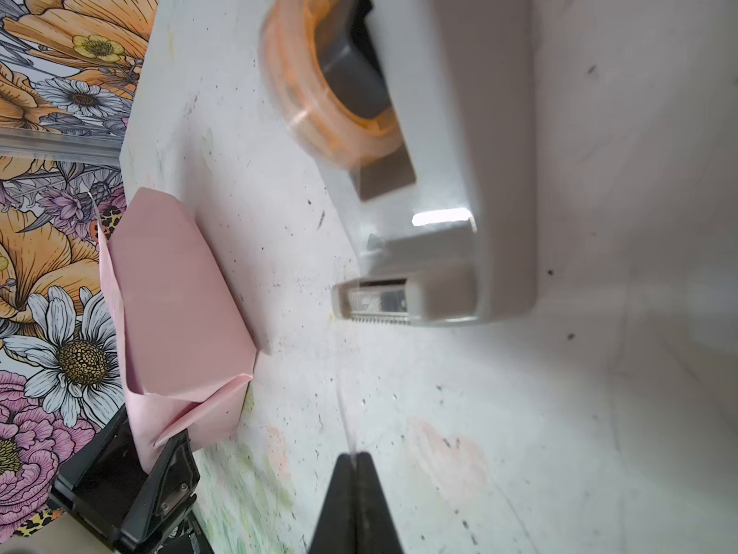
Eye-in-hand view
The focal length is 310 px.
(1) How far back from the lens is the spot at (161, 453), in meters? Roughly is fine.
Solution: Maybe 0.23 m.
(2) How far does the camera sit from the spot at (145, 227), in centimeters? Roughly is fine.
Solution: Depth: 26 cm.
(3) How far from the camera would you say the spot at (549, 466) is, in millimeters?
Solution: About 98 mm from the camera.
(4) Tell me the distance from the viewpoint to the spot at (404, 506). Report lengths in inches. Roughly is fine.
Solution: Somewhere near 6 in.
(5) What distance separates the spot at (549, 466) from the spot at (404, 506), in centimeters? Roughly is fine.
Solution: Best guess: 8 cm.
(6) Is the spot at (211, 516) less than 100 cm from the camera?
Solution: yes
